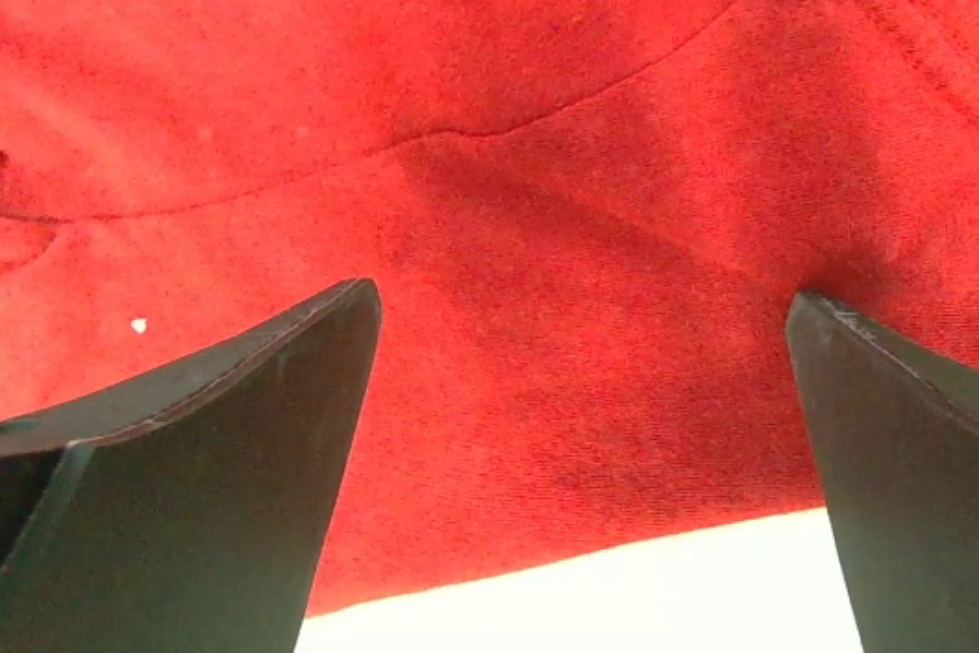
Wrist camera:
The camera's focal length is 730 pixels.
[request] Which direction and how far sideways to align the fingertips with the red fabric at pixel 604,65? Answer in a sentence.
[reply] It's 0.5 cm right.
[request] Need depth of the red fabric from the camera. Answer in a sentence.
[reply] It's 14.8 cm away.
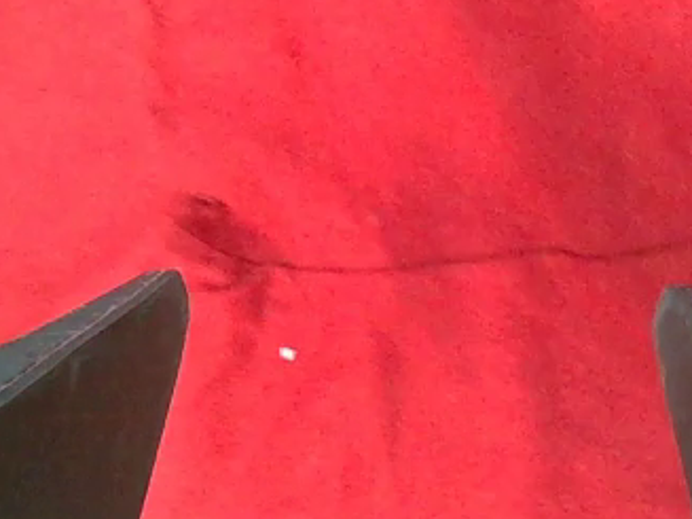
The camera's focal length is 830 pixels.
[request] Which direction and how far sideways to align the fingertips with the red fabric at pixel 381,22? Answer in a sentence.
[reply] It's 1.2 cm left.
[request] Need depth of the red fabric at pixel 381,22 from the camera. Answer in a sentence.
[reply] It's 25.0 cm away.
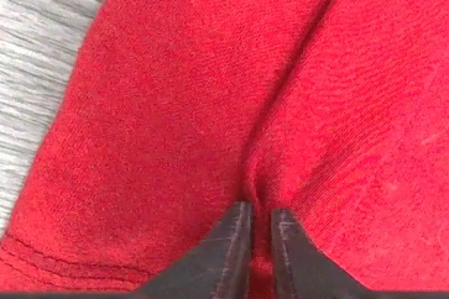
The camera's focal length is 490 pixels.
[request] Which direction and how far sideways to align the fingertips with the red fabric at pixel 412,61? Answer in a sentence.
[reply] It's 4.5 cm right.
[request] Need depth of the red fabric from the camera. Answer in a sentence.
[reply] It's 14.1 cm away.
